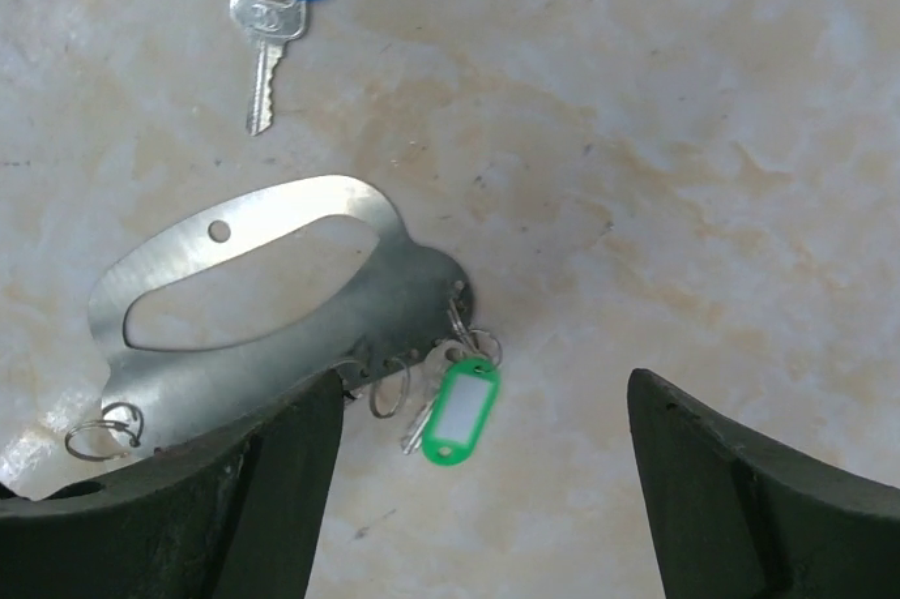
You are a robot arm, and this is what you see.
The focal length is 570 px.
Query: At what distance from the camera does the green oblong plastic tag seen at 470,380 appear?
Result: 8.9 in.
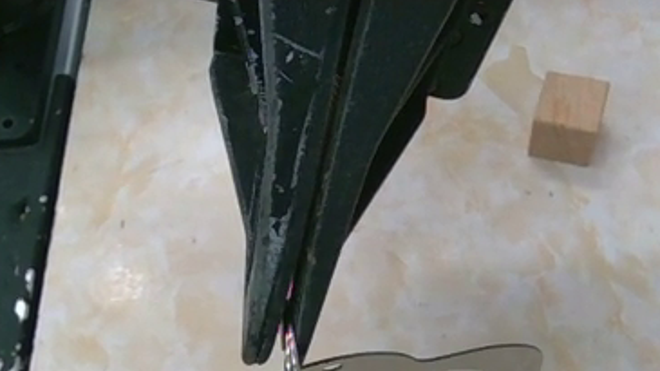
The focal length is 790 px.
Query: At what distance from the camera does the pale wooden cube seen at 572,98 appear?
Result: 14.3 in.
